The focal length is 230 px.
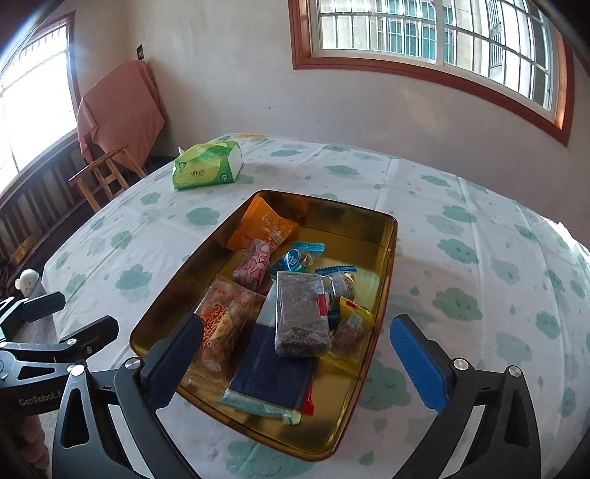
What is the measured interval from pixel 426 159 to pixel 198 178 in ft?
3.440

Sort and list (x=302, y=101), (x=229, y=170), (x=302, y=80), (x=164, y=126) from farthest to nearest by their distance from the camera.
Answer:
(x=164, y=126)
(x=302, y=101)
(x=302, y=80)
(x=229, y=170)

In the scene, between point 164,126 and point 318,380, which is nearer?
point 318,380

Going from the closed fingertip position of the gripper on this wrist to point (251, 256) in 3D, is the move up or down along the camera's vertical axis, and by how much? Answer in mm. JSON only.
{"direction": "up", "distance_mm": 30}

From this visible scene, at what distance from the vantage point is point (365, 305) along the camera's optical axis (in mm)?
210

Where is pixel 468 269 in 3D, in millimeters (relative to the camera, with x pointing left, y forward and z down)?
(-221, 229, 25)

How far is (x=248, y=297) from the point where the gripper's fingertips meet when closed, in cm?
6.8

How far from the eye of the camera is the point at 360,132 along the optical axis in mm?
1040

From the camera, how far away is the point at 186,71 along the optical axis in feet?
4.108

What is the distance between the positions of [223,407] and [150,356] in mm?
118

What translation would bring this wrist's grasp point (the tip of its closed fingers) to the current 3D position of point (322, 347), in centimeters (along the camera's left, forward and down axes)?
(-1.6, 0.6, 2.6)

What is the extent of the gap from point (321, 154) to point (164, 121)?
2066 mm

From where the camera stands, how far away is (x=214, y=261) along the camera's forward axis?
235 millimetres

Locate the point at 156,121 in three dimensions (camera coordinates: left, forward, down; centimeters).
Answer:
(132.6, 160.4, -121.7)

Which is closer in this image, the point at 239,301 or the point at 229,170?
the point at 239,301

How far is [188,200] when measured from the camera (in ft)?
1.234

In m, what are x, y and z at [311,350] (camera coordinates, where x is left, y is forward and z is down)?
(-0.010, 0.138, 0.066)

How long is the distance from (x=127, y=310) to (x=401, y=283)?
0.320 m

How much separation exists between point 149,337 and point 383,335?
0.691 feet

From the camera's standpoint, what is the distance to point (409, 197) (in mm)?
344

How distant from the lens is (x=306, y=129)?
46.53 inches

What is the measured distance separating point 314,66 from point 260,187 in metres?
1.009

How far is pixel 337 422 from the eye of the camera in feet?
0.437

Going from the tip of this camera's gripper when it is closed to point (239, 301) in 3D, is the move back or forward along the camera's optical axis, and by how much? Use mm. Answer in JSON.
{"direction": "forward", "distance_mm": 50}

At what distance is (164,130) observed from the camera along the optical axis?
1815 mm

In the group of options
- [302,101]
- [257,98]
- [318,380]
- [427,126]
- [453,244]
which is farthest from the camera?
[257,98]
